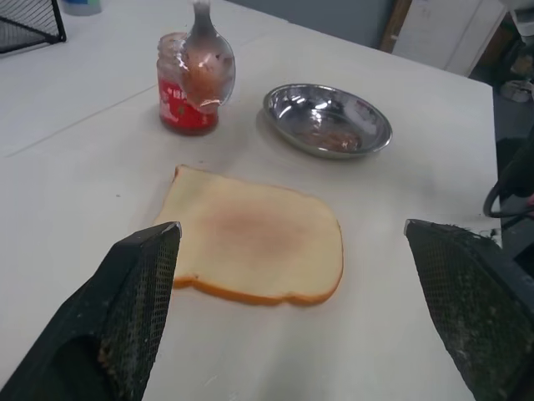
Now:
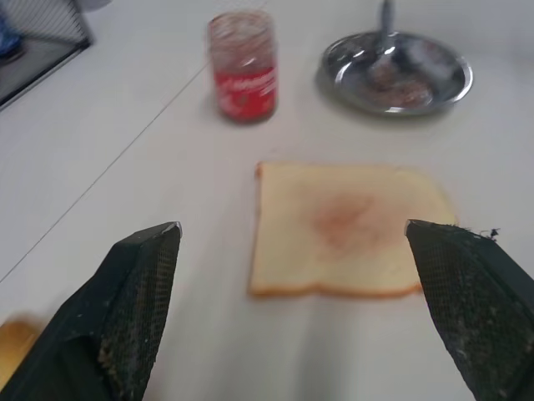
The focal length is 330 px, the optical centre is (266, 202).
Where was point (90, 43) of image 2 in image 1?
[61, 40]
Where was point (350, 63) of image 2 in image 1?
[290, 107]
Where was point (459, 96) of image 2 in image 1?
[378, 148]
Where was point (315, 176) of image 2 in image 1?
[228, 187]
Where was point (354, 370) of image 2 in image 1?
[208, 363]
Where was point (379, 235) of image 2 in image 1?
[270, 246]
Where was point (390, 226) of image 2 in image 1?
[283, 240]
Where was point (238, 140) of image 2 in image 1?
[169, 147]
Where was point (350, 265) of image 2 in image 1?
[235, 266]
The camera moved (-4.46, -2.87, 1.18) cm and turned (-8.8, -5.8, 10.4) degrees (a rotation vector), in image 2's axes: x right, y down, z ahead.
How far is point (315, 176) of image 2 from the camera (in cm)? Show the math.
Match in image 1: (228, 187)
Lens distortion: small
With the camera's turn undone = (228, 187) rotated by (8.8, 5.8, -10.4) degrees = (254, 140)
Disparity in x = 254 − 315 = -61 px
Pixels from centre = 254 − 266 = -12 px
Depth = (focal length × move right − pixels from centre × move ahead) ÷ disparity = (330 × (-4.46) − (-12) × 1.18) ÷ (-61) = (-1471.8 − (-14.16)) ÷ (-61) = -1457.64 ÷ (-61) = 23.9 cm
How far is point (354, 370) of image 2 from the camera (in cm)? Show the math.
Match in image 1: (208, 363)
Lens distortion: small
With the camera's turn undone = (208, 363) rotated by (8.8, 5.8, -10.4) degrees = (268, 308)
Disparity in x = 268 − 354 = -86 px
Pixels from centre = 268 − 266 = 2 px
Depth = (focal length × move right − pixels from centre × move ahead) ÷ disparity = (330 × (-4.46) − 2 × 1.18) ÷ (-86) = (-1471.8 − 2.36) ÷ (-86) = -1474.16 ÷ (-86) = 17.1 cm
